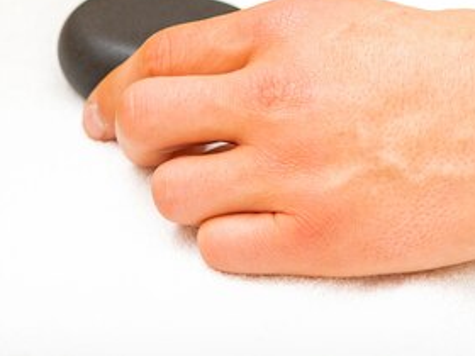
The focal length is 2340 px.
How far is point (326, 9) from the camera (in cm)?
65.0
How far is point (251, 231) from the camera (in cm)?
63.2
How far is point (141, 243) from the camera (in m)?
0.65
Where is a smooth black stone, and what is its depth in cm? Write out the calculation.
Position in the image: (122, 29)
Edge pixels: (58, 60), (226, 4)
Size in the image = √((226 − 58)² + (60 − 4)²) = 177 px
Real size ≈ 5.2 cm
Depth = focal length × real size ÷ size in the image = 2340 × 5.2 ÷ 177 = 68.7 cm
